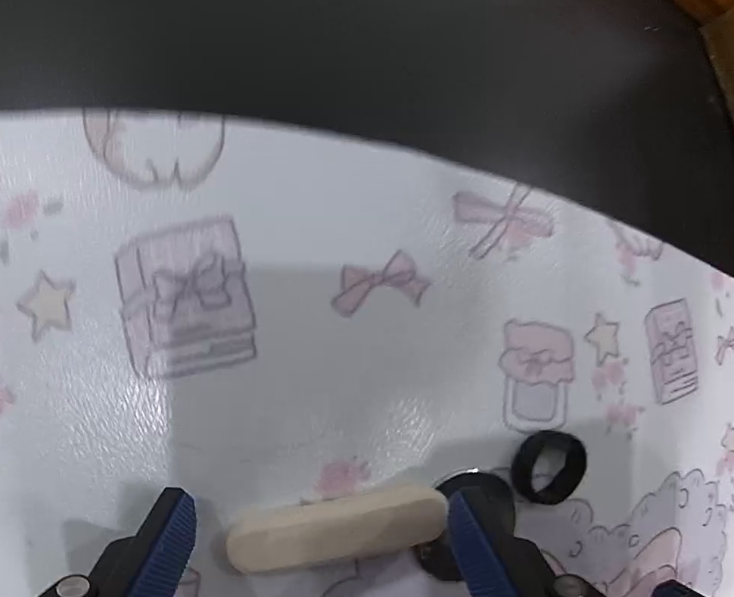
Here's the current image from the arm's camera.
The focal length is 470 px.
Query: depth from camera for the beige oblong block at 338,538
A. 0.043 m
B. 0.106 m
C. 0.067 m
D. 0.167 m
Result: B.
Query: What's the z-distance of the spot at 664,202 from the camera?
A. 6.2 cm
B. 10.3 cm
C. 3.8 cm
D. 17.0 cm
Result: D.
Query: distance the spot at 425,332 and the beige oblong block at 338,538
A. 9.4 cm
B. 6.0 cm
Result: B.
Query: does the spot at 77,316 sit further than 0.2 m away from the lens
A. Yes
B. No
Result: B.
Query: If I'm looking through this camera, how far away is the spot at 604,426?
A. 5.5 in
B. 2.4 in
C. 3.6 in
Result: A.
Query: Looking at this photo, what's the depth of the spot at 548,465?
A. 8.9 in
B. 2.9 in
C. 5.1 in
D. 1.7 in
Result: C.
